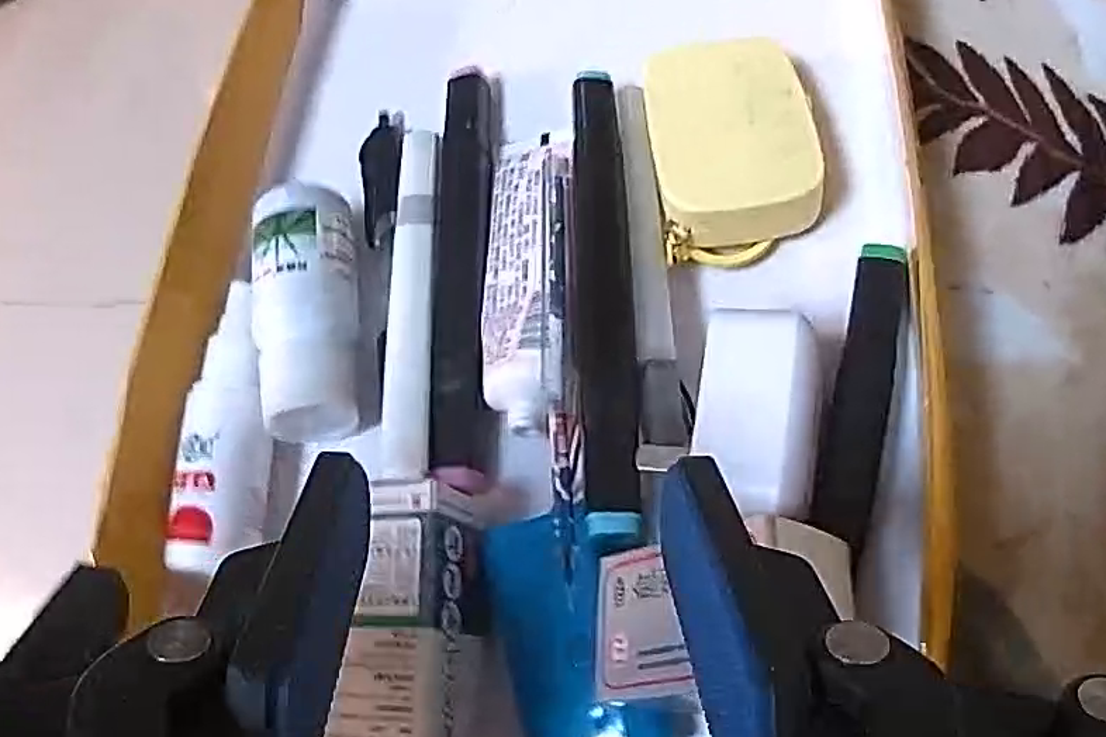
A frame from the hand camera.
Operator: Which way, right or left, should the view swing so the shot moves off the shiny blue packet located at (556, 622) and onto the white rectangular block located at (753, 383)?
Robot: right
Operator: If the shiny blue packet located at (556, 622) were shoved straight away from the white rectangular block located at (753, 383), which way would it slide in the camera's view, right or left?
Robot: left
